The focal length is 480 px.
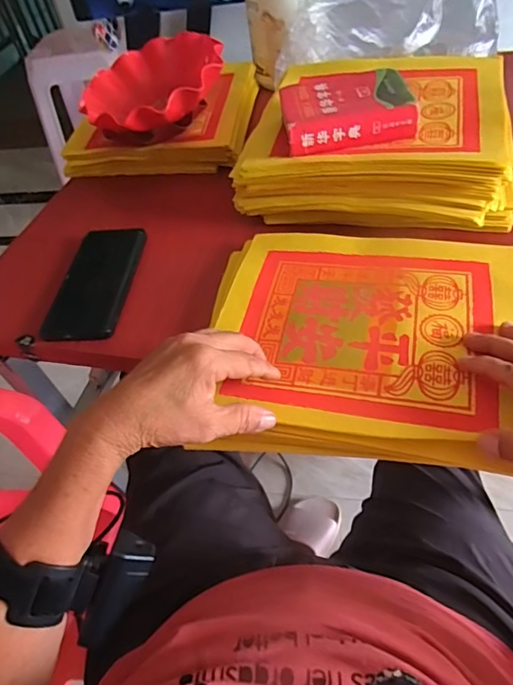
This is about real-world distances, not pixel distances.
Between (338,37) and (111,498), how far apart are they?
2.412 feet

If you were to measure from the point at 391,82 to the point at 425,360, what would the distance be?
32.6cm

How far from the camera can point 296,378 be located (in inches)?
15.44

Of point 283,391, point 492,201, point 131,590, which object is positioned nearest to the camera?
point 131,590

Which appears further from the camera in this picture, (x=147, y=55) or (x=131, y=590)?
(x=147, y=55)

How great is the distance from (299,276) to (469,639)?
1.047 feet

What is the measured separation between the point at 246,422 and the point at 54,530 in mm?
136

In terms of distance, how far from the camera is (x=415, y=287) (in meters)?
0.434

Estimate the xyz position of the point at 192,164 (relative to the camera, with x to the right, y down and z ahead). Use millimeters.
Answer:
(-87, -243, 660)

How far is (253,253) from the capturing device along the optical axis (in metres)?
0.503

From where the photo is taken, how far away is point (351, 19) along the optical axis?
2.348 ft

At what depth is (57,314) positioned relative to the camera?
0.482 metres

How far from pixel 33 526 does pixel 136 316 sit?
0.242 m

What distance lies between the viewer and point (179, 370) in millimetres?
318

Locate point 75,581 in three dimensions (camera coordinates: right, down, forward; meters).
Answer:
(-0.116, 0.153, 0.309)

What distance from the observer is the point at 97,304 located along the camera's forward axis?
491mm

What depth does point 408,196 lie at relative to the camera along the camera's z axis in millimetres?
492

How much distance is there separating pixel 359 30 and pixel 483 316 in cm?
57.6

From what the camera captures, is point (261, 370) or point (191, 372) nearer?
point (191, 372)

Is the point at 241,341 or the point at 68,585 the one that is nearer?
the point at 68,585

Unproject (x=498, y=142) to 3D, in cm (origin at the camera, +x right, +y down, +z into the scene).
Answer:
(23.6, -19.5, 47.1)

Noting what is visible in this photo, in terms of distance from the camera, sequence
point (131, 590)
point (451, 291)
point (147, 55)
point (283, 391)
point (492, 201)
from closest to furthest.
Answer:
point (131, 590), point (283, 391), point (451, 291), point (492, 201), point (147, 55)

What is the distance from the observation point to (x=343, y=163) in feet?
1.600
